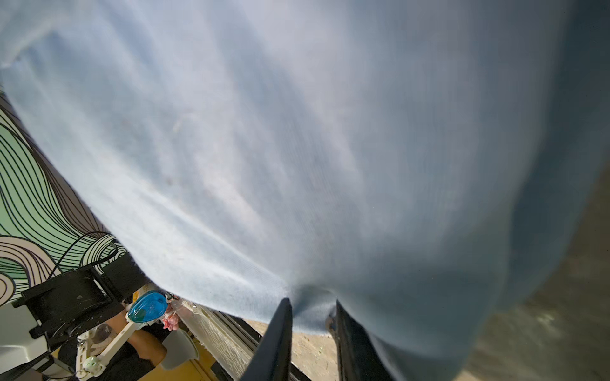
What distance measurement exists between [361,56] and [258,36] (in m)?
0.021

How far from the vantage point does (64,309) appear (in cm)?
29.6

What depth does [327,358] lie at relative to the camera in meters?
0.142

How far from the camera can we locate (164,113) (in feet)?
0.187

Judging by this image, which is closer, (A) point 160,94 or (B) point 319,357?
(A) point 160,94

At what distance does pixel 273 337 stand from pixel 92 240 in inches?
30.19

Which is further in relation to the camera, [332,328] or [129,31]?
[332,328]

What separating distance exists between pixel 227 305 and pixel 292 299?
0.043 meters

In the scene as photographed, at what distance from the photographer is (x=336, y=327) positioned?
0.093 metres

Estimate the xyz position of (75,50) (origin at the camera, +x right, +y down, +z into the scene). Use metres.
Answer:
(-0.068, -0.037, 0.062)

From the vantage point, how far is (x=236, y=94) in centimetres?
4.8

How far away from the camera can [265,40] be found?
0.044 metres

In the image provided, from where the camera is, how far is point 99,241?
581mm

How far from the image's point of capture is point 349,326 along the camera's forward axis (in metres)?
0.075

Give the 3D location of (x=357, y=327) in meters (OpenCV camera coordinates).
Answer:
(0.015, 0.045, 0.074)

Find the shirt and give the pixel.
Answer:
(297, 148)

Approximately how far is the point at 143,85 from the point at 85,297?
17.20 inches
